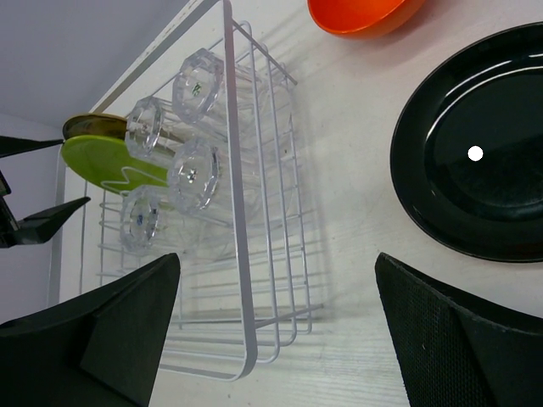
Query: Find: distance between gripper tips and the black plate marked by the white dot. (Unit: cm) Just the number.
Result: 17.2
